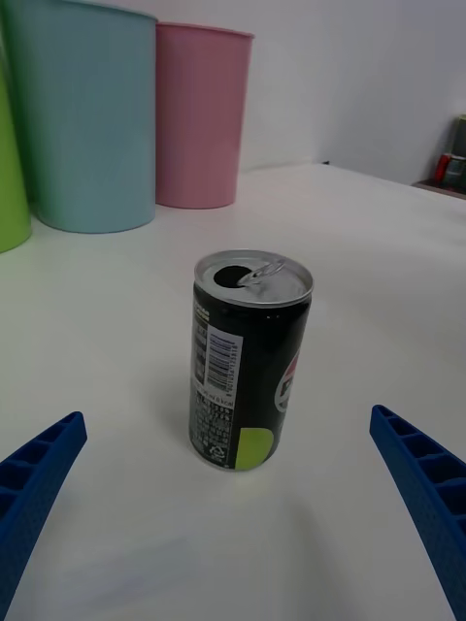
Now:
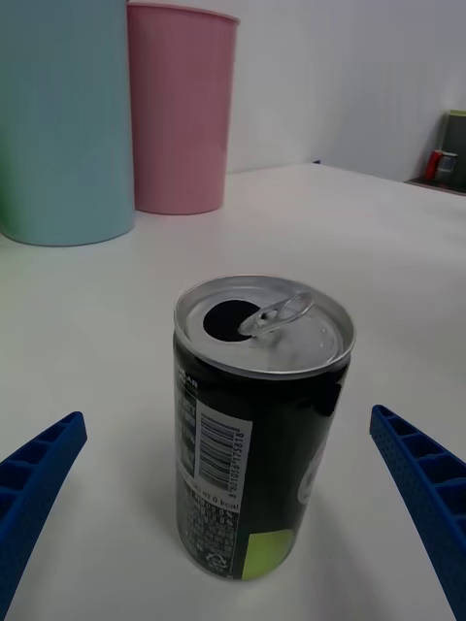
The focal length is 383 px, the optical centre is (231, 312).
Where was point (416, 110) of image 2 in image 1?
[425, 114]
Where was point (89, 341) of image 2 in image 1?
[120, 308]
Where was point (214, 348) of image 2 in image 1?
[220, 291]
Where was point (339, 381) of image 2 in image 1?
[303, 315]
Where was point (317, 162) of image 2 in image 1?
[326, 163]
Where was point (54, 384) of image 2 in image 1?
[94, 339]
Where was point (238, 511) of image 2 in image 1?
[233, 408]
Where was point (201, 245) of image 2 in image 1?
[213, 235]
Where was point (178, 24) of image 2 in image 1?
[200, 41]
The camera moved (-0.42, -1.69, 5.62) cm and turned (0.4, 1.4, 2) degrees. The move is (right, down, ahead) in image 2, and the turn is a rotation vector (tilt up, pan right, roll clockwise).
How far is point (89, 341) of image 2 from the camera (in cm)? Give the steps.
Same point in image 1: (120, 308)
Lens distortion: small
Without the rotation = (120, 308) rotated by (-0.4, -1.4, -2) degrees = (110, 315)
Disparity in y = 315 - 341 = -26 px
Pixels from centre = 315 - 312 = 3 px
Depth = (focal length * move down - pixels from centre * move ahead) / disparity = (383 * (-1.69) - 3 * 5.62) / (-26) = (-647.27 - 16.86) / (-26) = -664.13 / (-26) = 25.5 cm
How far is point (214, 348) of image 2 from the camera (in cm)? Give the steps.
Same point in image 1: (220, 291)
Lens distortion: small
Without the rotation = (220, 291) rotated by (-0.4, -1.4, -2) degrees = (210, 294)
Disparity in y = 294 - 348 = -54 px
Pixels from centre = 294 - 312 = -18 px
Depth = (focal length * move down - pixels from centre * move ahead) / disparity = (383 * (-1.69) - (-18) * 5.62) / (-54) = (-647.27 - (-101.16)) / (-54) = -546.11 / (-54) = 10.1 cm
